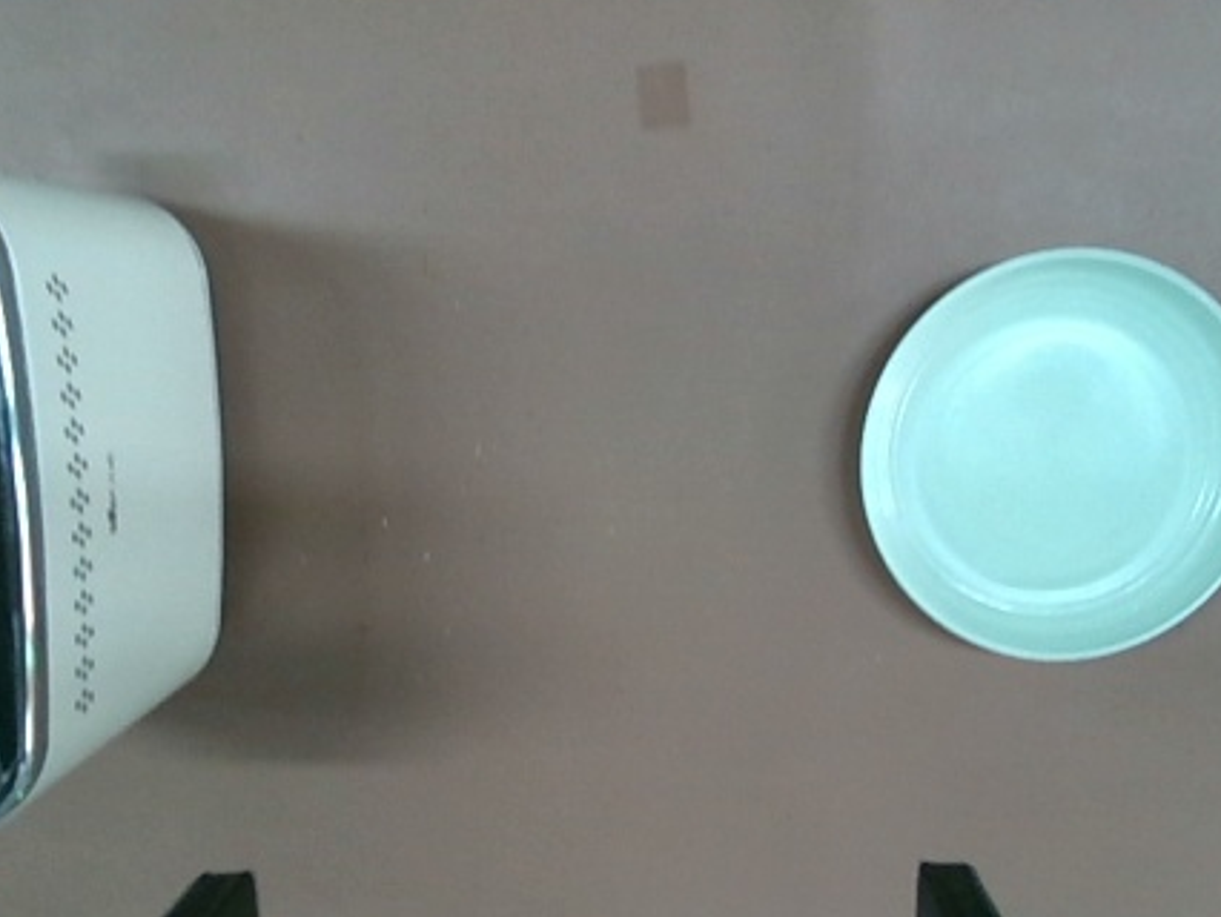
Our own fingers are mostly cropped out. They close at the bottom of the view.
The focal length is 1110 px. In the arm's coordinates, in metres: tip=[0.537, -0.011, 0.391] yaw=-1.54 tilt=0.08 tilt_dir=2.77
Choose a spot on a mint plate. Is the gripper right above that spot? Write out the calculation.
Mint plate: pixel (1070, 451)
Where the gripper would land: (669, 471)
Error right in the picture ≈ 0.198 m
Error up in the picture ≈ 0.008 m
Picture right, in the arm's axes = (cos(yaw), sin(yaw)) = (cos(-1.54), sin(-1.54)) = (0.031, -1.000)
Picture up, in the arm's axes = (-sin(yaw), cos(yaw)) = (1.000, 0.031)
Move = error right × picture right + error up × picture up = 0.198 × (0.031, -1.000) + 0.008 × (1.000, 0.031) = (0.014, -0.198) m
New position = tip + move = (0.537, -0.011) + (0.014, -0.198) = (0.551, -0.209) m
Length of the move = √(0.014² + (-0.198)²) = 0.198 m
Lined up (within 0.02 m)? 0.198 ≥ 0.02, so no
